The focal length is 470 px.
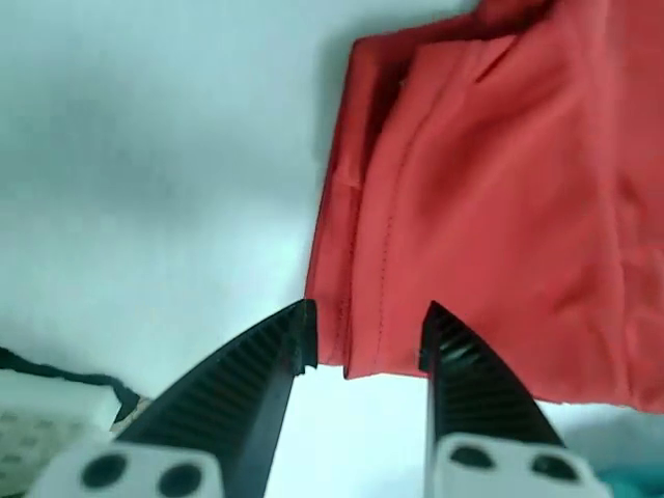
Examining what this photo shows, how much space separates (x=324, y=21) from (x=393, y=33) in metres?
0.02

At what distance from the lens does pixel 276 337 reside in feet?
0.37

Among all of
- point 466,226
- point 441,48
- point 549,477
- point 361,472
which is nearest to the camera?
point 549,477

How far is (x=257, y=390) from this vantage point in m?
0.10

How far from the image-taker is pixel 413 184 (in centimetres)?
14.5

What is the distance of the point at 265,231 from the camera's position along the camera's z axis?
14.7 centimetres

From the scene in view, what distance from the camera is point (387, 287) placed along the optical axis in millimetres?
154

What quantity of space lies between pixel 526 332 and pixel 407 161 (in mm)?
77

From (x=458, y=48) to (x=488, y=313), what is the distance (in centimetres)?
8.8

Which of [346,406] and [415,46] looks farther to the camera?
[346,406]

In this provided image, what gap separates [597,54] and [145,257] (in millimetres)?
147

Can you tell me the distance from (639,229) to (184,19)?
0.516 ft

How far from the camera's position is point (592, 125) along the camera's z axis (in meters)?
0.14

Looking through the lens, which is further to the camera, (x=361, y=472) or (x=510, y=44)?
(x=361, y=472)

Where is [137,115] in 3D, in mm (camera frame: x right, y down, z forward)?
(-57, -38, 132)

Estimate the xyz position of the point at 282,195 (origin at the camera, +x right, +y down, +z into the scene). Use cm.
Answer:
(-1.8, -1.7, 14.4)

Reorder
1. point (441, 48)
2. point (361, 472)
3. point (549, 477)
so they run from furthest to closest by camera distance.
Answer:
point (361, 472) > point (441, 48) > point (549, 477)

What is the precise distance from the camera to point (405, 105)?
13.2 cm

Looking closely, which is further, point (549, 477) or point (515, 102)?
point (515, 102)

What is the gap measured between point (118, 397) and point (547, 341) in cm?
15.0

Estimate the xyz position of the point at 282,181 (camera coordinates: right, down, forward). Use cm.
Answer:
(-1.8, -2.1, 14.3)

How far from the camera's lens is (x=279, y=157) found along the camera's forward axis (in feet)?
0.46

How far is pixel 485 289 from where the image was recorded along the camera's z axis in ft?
0.53
